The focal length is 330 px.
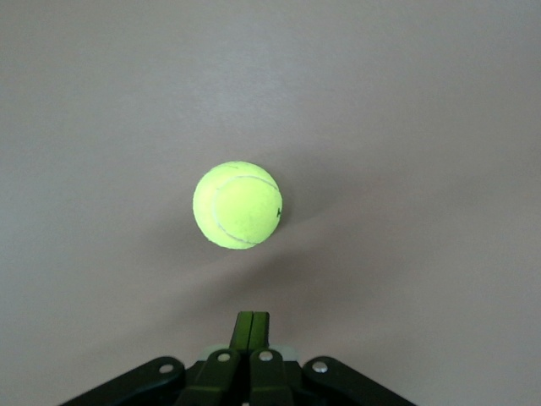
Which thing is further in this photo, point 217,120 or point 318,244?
point 318,244

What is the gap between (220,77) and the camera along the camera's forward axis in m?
0.26

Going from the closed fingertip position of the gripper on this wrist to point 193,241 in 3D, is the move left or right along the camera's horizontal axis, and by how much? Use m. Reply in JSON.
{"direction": "left", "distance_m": 0.057}

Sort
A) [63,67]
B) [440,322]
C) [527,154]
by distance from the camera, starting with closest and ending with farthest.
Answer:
[63,67] → [527,154] → [440,322]

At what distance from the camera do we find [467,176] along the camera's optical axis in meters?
0.28

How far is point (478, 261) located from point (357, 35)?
22.2 cm

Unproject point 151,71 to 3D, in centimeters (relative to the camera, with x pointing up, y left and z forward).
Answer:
(10.6, 9.5, 25.5)

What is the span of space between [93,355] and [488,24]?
0.44m

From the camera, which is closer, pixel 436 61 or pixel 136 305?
pixel 436 61

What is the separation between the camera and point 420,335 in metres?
0.30

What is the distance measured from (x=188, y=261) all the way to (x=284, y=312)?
9.6 cm

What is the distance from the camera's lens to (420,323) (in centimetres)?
30.0

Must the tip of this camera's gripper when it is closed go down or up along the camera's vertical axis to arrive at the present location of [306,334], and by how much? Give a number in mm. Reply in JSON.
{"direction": "down", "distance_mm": 54}

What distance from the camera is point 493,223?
28.6cm

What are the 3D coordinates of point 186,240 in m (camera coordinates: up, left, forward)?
(-0.029, 0.074, 0.280)

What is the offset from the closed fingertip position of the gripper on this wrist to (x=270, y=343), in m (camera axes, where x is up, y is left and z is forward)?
(-0.063, -0.008, 0.135)

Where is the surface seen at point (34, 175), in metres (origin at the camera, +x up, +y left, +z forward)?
(0.026, 0.195, 0.266)

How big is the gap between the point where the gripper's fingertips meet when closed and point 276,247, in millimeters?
123

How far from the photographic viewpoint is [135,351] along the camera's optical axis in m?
0.30

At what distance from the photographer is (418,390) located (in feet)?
1.02

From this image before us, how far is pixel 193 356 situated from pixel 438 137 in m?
0.29

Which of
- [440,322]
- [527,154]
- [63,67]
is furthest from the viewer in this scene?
[440,322]

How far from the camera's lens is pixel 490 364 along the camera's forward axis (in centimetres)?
31.0

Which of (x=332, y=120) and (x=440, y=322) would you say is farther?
(x=440, y=322)

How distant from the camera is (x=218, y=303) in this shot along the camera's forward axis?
0.29 metres

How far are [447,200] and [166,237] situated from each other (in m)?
0.24

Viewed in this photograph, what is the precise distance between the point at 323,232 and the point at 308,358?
121 millimetres
